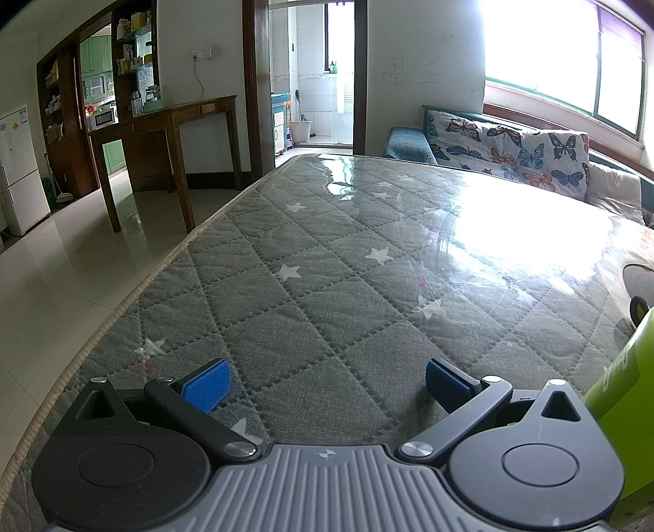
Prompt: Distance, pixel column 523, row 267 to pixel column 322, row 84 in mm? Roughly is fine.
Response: 4041 millimeters

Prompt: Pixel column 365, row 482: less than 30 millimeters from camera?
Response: nope

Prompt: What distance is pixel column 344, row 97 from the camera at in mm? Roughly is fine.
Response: 3340 millimeters

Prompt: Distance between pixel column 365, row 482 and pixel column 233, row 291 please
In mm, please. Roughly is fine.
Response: 177 millimeters

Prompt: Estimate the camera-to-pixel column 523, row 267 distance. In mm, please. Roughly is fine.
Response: 238 millimeters

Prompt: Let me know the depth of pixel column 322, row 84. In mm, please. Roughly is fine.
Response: 3315 millimeters

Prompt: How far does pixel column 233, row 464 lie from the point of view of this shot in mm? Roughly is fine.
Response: 59 millimeters

